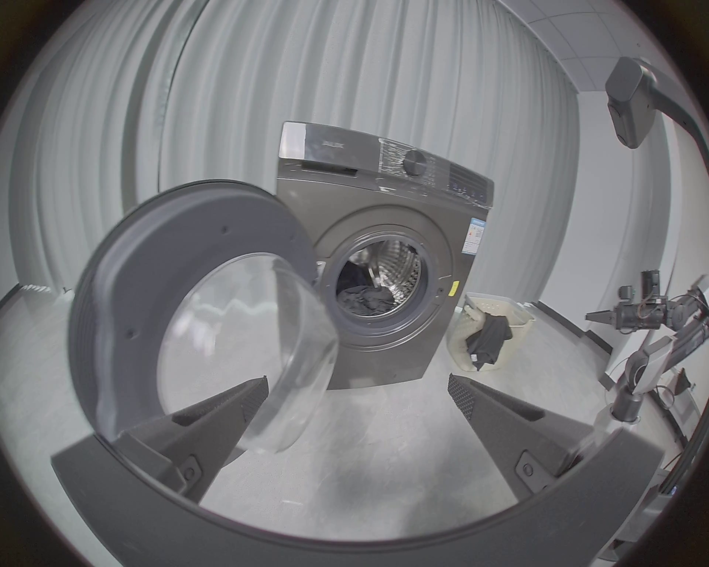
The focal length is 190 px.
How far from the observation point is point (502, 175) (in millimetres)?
1018

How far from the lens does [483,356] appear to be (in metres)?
0.722

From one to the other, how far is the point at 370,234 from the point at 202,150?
91.3 cm

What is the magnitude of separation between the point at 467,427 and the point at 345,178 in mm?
941

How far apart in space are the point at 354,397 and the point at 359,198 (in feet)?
2.278

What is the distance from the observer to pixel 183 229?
12.2 cm

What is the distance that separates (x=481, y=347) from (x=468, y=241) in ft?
1.658

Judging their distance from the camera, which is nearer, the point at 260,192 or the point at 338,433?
the point at 260,192

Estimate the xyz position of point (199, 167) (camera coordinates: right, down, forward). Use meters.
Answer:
(-0.733, -0.549, 0.666)

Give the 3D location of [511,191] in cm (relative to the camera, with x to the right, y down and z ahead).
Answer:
(115.9, -67.6, 109.1)

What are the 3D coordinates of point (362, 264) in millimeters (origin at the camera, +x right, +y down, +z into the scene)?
(34, -76, 798)

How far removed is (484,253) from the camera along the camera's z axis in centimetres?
129.3

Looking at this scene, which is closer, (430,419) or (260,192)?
(260,192)

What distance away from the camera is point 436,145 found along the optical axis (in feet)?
2.863

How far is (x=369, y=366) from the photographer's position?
0.657 m

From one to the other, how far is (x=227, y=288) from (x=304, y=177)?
28.6 cm

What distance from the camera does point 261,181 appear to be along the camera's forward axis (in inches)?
31.67

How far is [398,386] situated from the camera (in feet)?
2.478

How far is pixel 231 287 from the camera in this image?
0.193 m

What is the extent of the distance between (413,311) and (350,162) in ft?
1.501

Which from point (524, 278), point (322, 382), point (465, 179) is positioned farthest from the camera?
point (524, 278)

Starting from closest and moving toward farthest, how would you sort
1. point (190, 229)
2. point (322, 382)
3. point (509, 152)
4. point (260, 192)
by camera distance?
point (190, 229) < point (260, 192) < point (322, 382) < point (509, 152)
